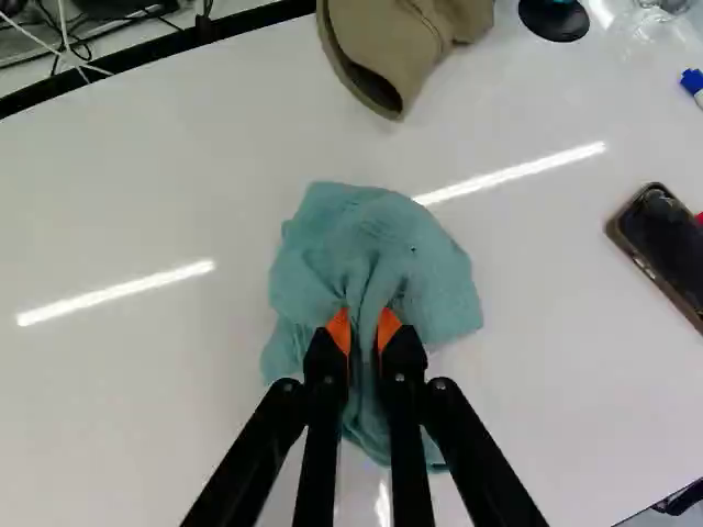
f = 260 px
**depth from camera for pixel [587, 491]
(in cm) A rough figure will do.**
21 centimetres.

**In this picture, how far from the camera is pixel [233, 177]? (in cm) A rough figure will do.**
27 centimetres.

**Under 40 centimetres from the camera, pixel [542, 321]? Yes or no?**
Yes.

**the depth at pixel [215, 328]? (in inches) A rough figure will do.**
9 inches.

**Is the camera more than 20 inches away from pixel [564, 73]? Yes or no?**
No.

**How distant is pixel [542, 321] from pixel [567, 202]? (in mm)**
125 millimetres.

